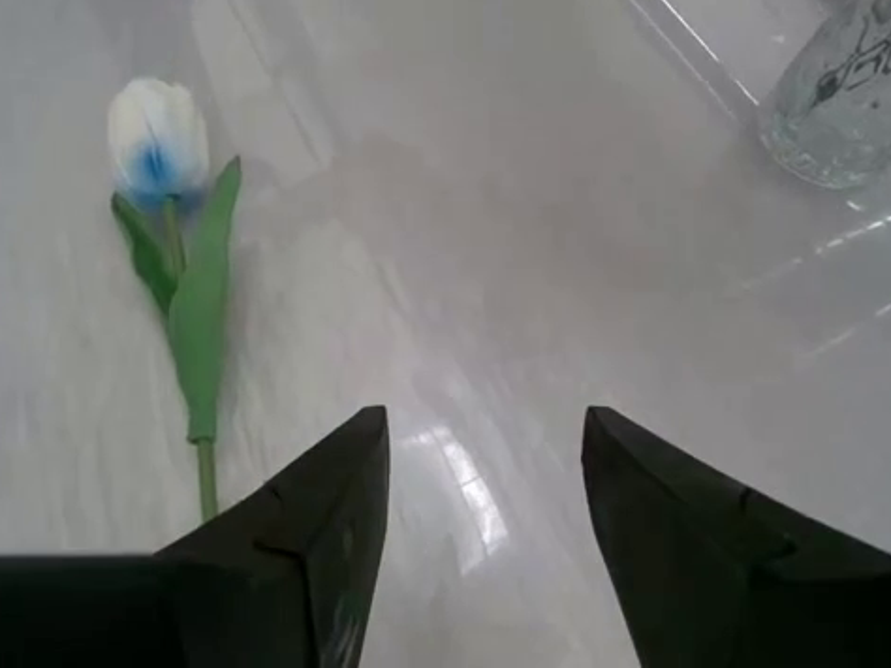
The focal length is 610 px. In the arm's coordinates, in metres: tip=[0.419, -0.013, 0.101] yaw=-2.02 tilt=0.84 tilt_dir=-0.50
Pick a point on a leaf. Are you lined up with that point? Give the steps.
Leaf: pixel (200, 300)
Going straight down, the gripper lands at: (444, 530)
Error right in the picture ~ -0.084 m
Error up in the picture ~ 0.069 m
Picture right, in the arm's axes = (cos(yaw), sin(yaw)) = (cos(-2.02), sin(-2.02)) = (-0.434, -0.901)
Picture up, in the arm's axes = (-sin(yaw), cos(yaw)) = (0.901, -0.434)
Move = error right * picture right + error up * picture up = -0.084 * (-0.434, -0.901) + 0.069 * (0.901, -0.434) = (0.099, 0.046) m
New position = tip + move = (0.419, -0.013) + (0.099, 0.046) = (0.518, 0.033) m
Length of the move = sqrt(0.099**2 + 0.046**2) = 0.109 m
Lined up (within 0.02 m)? 0.109 >= 0.02, so no
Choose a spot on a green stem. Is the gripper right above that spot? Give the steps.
Green stem: pixel (207, 488)
Going straight down, the gripper lands at: (444, 530)
Error right in the picture ~ -0.077 m
Error up in the picture ~ 0.011 m
Picture right, in the arm's axes = (cos(yaw), sin(yaw)) = (cos(-2.02), sin(-2.02)) = (-0.434, -0.901)
Picture up, in the arm's axes = (-sin(yaw), cos(yaw)) = (0.901, -0.434)
Move = error right * picture right + error up * picture up = -0.077 * (-0.434, -0.901) + 0.011 * (0.901, -0.434) = (0.043, 0.065) m
New position = tip + move = (0.419, -0.013) + (0.043, 0.065) = (0.462, 0.052) m
Length of the move = sqrt(0.043**2 + 0.065**2) = 0.078 m
Lined up (within 0.02 m)? 0.078 >= 0.02, so no
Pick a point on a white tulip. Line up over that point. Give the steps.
White tulip: pixel (162, 170)
Going straight down, the gripper lands at: (444, 530)
Error right in the picture ~ -0.104 m
Error up in the picture ~ 0.119 m
Picture right, in the arm's axes = (cos(yaw), sin(yaw)) = (cos(-2.02), sin(-2.02)) = (-0.434, -0.901)
Picture up, in the arm's axes = (-sin(yaw), cos(yaw)) = (0.901, -0.434)
Move = error right * picture right + error up * picture up = -0.104 * (-0.434, -0.901) + 0.119 * (0.901, -0.434) = (0.152, 0.042) m
New position = tip + move = (0.419, -0.013) + (0.152, 0.042) = (0.571, 0.029) m
Length of the move = sqrt(0.152**2 + 0.042**2) = 0.158 m
Already lined up (within 0.02 m)? 0.158 >= 0.02, so no
